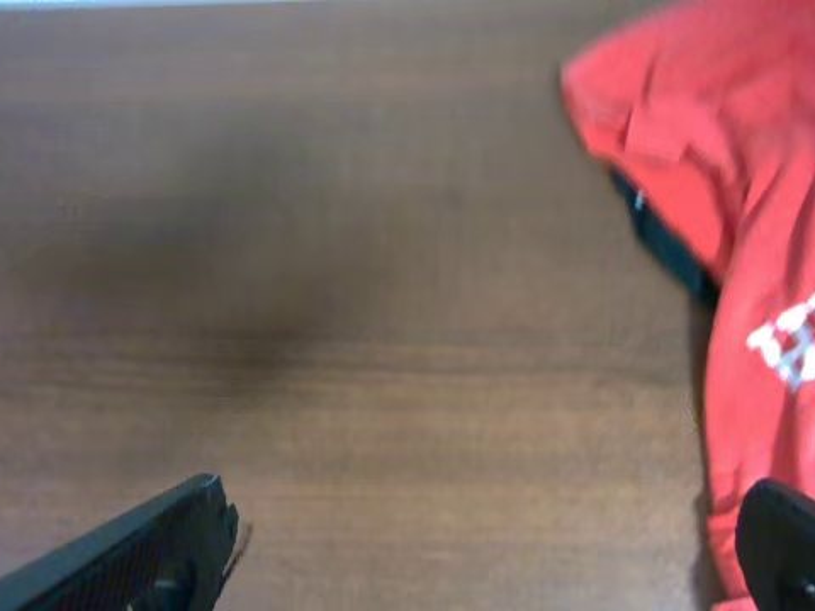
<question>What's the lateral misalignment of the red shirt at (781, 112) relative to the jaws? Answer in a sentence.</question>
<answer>The arm's lateral step to align the jaws with the red shirt at (781, 112) is 0.226 m right.</answer>
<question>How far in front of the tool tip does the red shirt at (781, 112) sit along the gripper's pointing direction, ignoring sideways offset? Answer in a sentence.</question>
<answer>Moving straight along its axis, the tool tip reaches the level of the red shirt at (781, 112) after 0.374 m.</answer>
